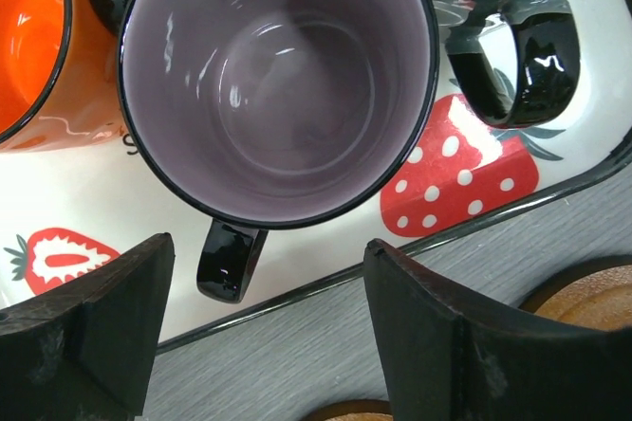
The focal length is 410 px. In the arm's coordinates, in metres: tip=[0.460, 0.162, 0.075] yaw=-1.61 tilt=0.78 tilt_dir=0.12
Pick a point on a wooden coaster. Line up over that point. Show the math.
Wooden coaster: pixel (616, 292)
Going straight down, the gripper lands at: (266, 248)
Error right in the picture: about 0.150 m
Error up in the picture: about -0.028 m
Picture right, in the arm's axes = (cos(yaw), sin(yaw)) = (cos(-1.61), sin(-1.61)) = (-0.039, -0.999)
Picture up, in the arm's axes = (-sin(yaw), cos(yaw)) = (0.999, -0.039)
Move = error right * picture right + error up * picture up = 0.150 * (-0.039, -0.999) + (-0.028) * (0.999, -0.039) = (-0.034, -0.149) m
Target = tip + move = (0.460, 0.162) + (-0.034, -0.149) = (0.426, 0.013) m
Distance to move = sqrt((-0.034)^2 + (-0.149)^2) = 0.153 m
Lined up before the move (within 0.02 m)? 0.153 >= 0.02, so no
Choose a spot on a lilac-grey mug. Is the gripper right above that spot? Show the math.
Lilac-grey mug: pixel (278, 58)
Going straight down, the gripper lands at: (266, 248)
Error right in the picture: about -0.002 m
Error up in the picture: about 0.077 m
Picture right, in the arm's axes = (cos(yaw), sin(yaw)) = (cos(-1.61), sin(-1.61)) = (-0.039, -0.999)
Picture up, in the arm's axes = (-sin(yaw), cos(yaw)) = (0.999, -0.039)
Move = error right * picture right + error up * picture up = -0.002 * (-0.039, -0.999) + 0.077 * (0.999, -0.039) = (0.077, -0.001) m
Target = tip + move = (0.460, 0.162) + (0.077, -0.001) = (0.537, 0.161) m
Distance to move = sqrt(0.077^2 + (-0.001)^2) = 0.077 m
Lined up (within 0.02 m)? 0.077 >= 0.02, so no
